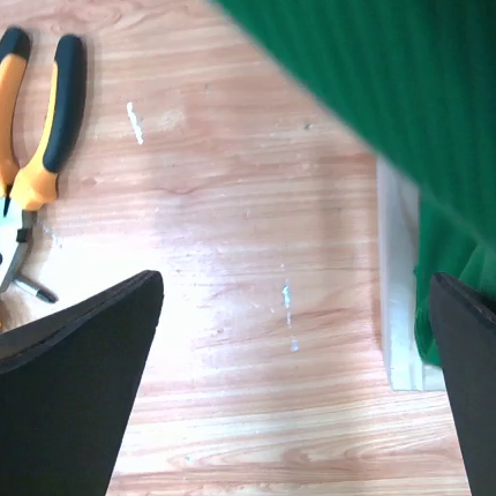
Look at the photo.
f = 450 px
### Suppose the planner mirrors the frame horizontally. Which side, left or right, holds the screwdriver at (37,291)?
Right.

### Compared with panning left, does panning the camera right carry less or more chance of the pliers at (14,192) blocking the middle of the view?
Less.

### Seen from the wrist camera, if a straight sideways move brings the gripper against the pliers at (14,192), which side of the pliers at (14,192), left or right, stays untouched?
Left.

